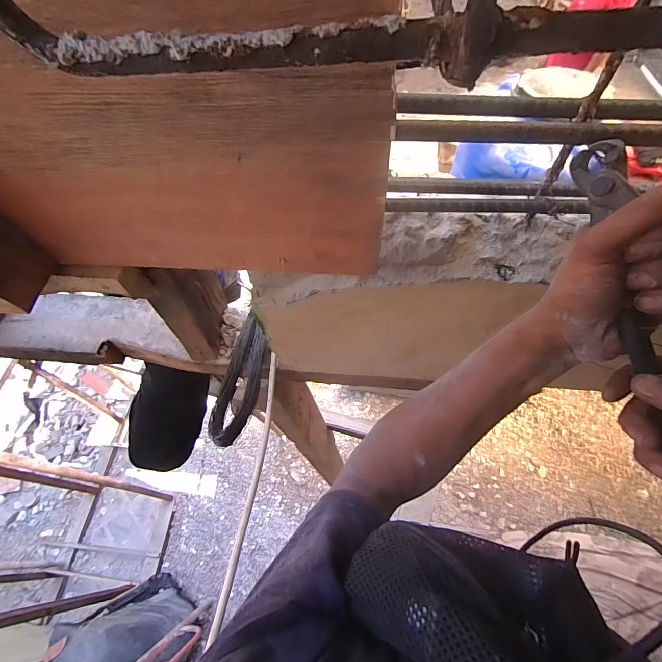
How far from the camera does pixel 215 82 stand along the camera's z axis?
0.183m

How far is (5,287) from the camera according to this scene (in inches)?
11.57

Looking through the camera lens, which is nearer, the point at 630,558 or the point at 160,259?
the point at 160,259

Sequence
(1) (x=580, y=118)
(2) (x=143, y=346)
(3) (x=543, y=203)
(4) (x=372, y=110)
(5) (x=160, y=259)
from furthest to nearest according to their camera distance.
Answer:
(2) (x=143, y=346) → (5) (x=160, y=259) → (3) (x=543, y=203) → (1) (x=580, y=118) → (4) (x=372, y=110)

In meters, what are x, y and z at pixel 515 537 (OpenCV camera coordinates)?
(0.863, 0.966, 1.679)

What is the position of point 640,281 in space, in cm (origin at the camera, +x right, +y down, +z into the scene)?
(19.4, -3.1, 22.5)

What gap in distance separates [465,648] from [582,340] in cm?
20.4

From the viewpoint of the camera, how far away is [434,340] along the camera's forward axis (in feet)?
1.467

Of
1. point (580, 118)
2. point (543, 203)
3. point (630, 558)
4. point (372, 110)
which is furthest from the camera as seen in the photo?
point (630, 558)

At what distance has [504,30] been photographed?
0.097m

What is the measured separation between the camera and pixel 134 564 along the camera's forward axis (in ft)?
7.433

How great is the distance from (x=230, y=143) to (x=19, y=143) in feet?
0.447

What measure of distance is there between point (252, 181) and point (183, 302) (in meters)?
0.254

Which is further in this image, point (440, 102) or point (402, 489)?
point (402, 489)

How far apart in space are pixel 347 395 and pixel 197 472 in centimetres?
120.6

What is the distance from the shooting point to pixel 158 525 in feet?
7.827

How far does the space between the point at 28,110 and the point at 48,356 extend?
1.676 ft

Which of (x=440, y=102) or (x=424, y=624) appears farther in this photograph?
(x=440, y=102)

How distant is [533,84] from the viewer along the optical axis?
1.603m

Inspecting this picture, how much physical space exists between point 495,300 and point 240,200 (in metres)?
0.264

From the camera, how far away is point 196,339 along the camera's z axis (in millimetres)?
517

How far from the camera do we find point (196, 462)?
2575 mm

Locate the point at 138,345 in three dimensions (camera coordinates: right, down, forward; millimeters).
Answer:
(-314, 23, 586)
